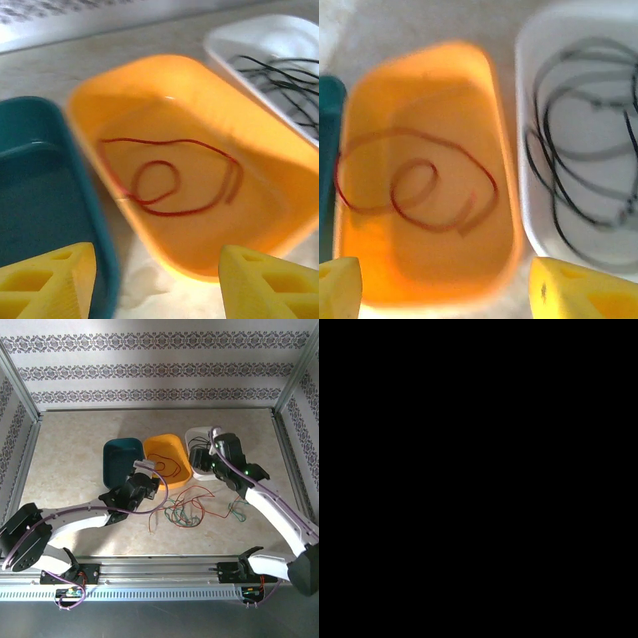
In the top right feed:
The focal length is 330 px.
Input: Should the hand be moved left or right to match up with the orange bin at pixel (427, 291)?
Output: Left, as far as I can tell.
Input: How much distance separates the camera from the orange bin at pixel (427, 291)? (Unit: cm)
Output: The orange bin at pixel (427, 291) sits about 30.4 cm away.
